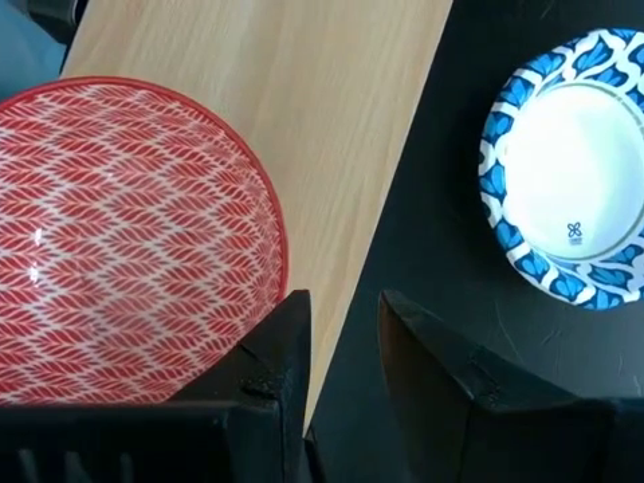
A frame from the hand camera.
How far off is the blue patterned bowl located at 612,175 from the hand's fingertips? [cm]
About 31.2 centimetres
